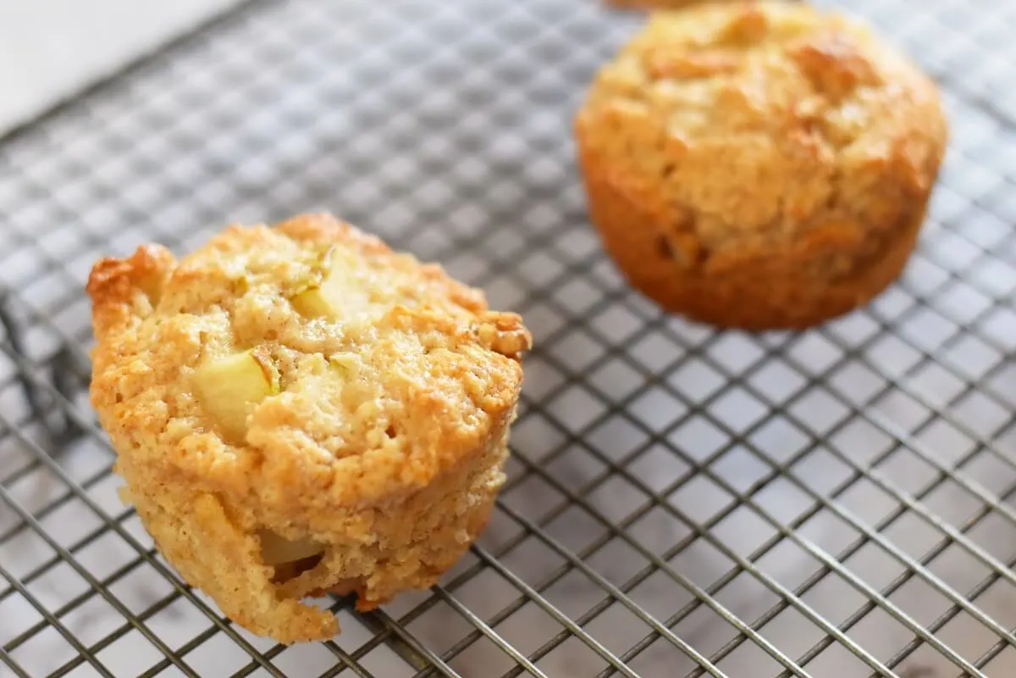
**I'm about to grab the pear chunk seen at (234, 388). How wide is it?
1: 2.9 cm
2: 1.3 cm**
2

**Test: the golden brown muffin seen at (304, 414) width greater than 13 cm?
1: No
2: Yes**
1

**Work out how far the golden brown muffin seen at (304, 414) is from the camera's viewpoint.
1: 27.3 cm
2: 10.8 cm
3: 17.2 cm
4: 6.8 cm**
1

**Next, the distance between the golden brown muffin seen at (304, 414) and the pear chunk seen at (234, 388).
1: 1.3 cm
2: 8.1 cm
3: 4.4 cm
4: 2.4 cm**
1

